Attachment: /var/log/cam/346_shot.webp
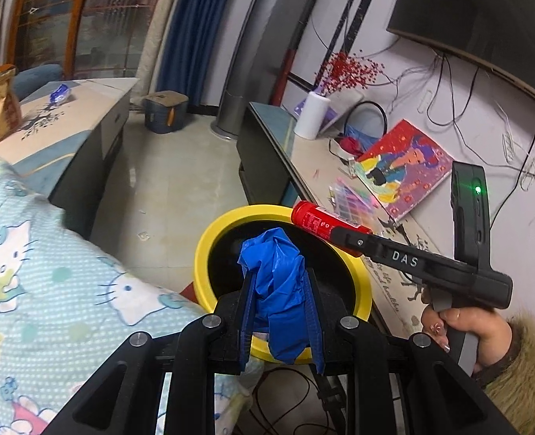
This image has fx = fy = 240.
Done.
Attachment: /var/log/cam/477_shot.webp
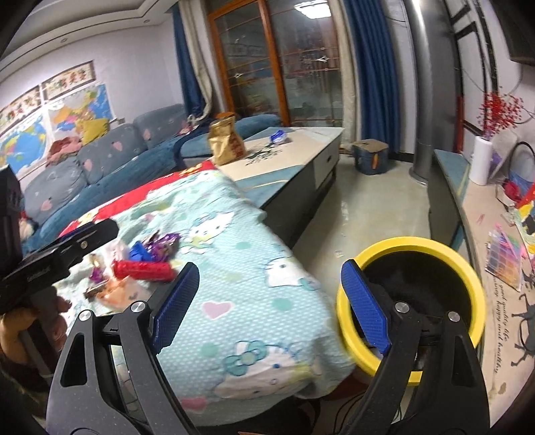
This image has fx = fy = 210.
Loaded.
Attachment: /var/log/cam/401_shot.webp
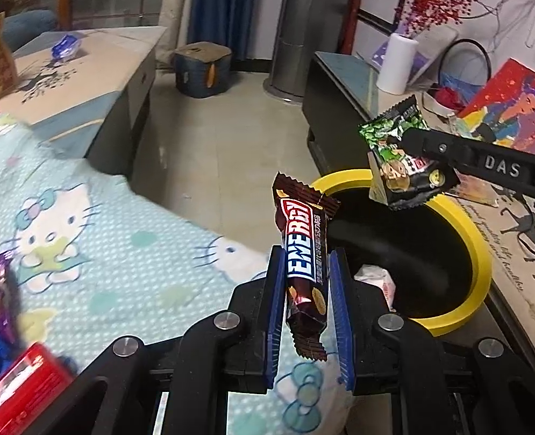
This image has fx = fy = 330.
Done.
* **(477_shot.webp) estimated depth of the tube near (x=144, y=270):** 24.6 cm
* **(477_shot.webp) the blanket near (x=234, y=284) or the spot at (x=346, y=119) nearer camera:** The blanket near (x=234, y=284)
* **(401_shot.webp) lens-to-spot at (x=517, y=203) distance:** 60.3 cm
